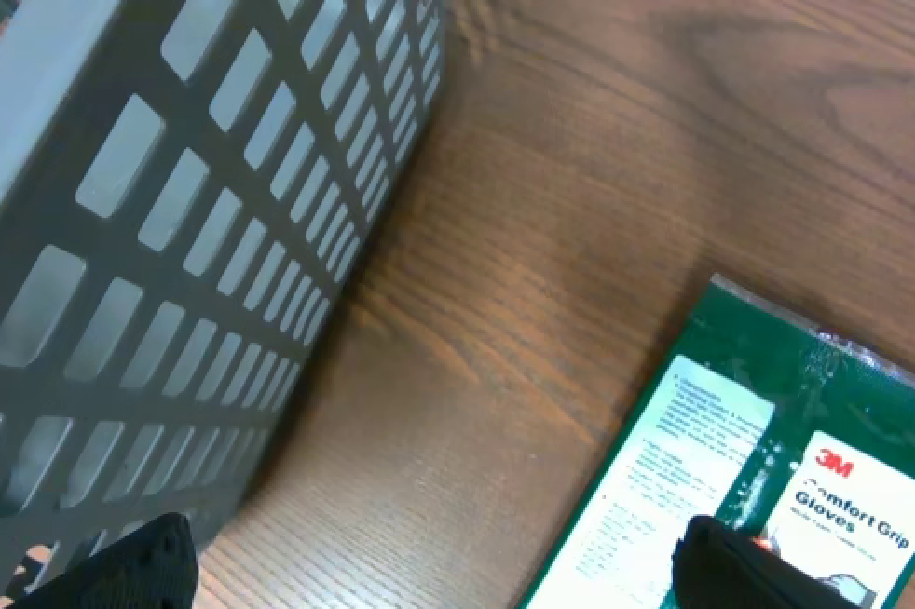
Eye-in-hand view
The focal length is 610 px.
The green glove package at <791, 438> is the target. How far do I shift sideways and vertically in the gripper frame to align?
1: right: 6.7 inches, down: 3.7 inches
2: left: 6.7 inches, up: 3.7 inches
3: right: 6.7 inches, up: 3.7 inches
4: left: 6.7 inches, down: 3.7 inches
1
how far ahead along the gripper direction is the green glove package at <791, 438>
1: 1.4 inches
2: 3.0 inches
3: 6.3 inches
3
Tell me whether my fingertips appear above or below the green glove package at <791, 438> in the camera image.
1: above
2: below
2
